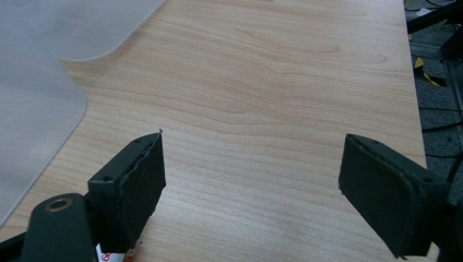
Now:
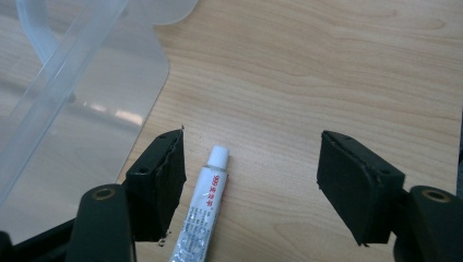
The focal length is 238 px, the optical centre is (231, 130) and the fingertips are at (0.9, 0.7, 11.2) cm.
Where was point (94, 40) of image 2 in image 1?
out of view
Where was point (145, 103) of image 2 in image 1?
[47, 149]
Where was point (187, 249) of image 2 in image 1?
out of view
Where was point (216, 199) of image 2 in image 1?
out of view
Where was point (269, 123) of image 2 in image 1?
[198, 170]
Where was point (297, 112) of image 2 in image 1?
[234, 155]
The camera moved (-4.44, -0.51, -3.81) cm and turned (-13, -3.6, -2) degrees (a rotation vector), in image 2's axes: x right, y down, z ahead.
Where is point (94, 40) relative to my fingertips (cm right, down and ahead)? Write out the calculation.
Match in image 1: out of view, so can't triangulate
Estimated depth ≈ 12.1 cm
Right of the camera = (x − centre x) × depth ÷ focal length = (94 − 231) × 12.1 ÷ 238 = -7.0 cm
Down from the camera = (y − centre y) × depth ÷ focal length = (40 − 130) × 12.1 ÷ 238 = -4.6 cm
From the fingertips = (right, down, depth) − fingertips = (-7.0, -4.6, 12.1) − (0.9, 0.7, 11.2) = (-7.9, -5.3, 0.9) cm
If I closed now, would that point be between the fingertips? no
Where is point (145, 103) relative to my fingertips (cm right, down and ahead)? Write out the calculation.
Match in image 1: (47, 149)
Lens distortion: small
With the camera's turn undone = (47, 149) rotated by (13, 3.6, 2) degrees = (68, 89)
Parallax in x = 68 − 145 = -77 px
Pixels from centre = 68 − 231 = -163 px
Depth = (focal length × move right − pixels from centre × move ahead) ÷ parallax = (238 × (-4.44) − (-163) × (-3.81)) ÷ (-77) = (-1056.72 − 621.03) ÷ (-77) = -1677.75 ÷ (-77) = 21.8 cm
Right of the camera = (x − centre x) × depth ÷ focal length = (145 − 231) × 21.8 ÷ 238 = -7.9 cm
Down from the camera = (y − centre y) × depth ÷ focal length = (103 − 130) × 21.8 ÷ 238 = -2.5 cm
From the fingertips = (right, down, depth) − fingertips = (-7.9, -2.5, 21.8) − (0.9, 0.7, 11.2) = (-8.8, -3.2, 10.6) cm
If I closed now, would that point be between the fingertips? no
